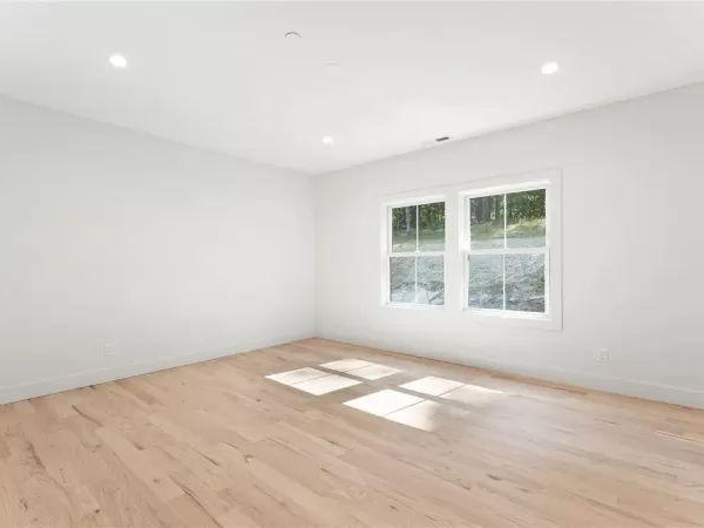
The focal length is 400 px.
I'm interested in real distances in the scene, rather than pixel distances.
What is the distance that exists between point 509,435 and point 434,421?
20.4 inches

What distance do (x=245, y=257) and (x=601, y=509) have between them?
14.9 feet

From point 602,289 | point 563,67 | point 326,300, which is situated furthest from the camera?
point 326,300

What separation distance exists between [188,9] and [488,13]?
1.74 meters

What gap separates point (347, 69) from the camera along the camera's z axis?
117 inches

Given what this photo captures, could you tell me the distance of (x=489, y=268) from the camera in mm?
4595

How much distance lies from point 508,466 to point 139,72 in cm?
371

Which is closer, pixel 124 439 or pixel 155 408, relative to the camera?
pixel 124 439

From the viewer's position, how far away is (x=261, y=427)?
2865 mm

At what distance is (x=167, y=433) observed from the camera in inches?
108

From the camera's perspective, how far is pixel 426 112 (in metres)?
3.81

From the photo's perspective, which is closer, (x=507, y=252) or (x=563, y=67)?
(x=563, y=67)

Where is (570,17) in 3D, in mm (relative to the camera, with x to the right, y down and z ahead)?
(1289, -1460, 2389)

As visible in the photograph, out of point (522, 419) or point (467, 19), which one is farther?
point (522, 419)

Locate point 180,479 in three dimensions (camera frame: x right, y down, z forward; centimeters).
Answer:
(-95, 118, 215)

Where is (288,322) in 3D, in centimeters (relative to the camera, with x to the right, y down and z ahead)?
(-97, 88, 594)

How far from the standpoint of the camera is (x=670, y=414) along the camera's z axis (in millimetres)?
3141

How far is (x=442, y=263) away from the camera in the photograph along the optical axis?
501 centimetres

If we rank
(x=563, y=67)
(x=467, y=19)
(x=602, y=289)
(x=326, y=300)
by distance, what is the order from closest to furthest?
(x=467, y=19) < (x=563, y=67) < (x=602, y=289) < (x=326, y=300)

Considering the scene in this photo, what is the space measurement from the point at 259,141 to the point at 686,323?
177 inches

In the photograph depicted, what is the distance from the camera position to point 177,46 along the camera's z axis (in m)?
2.63

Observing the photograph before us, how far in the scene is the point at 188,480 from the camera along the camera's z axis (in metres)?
2.14

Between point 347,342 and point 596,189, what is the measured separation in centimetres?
368
